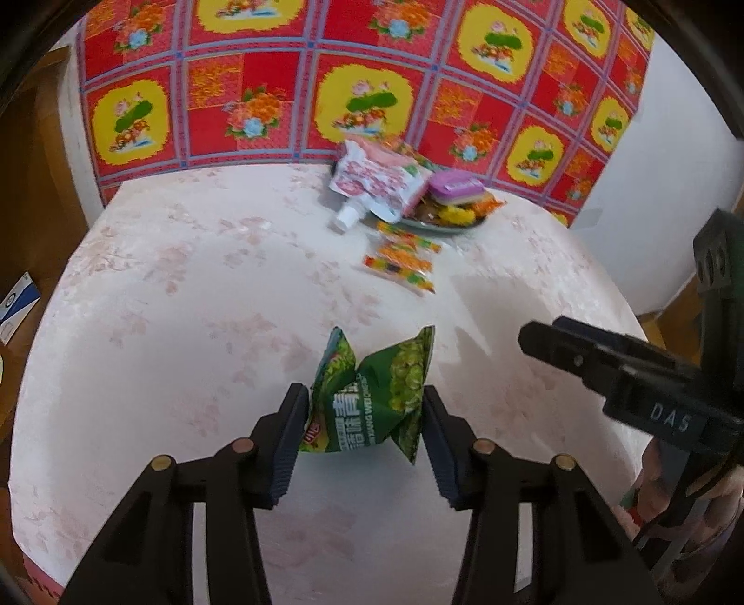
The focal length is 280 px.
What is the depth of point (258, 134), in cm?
27.4
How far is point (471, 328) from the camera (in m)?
0.19
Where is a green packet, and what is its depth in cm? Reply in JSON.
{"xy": [362, 406], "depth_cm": 10.2}
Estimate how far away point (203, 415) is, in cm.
12.2
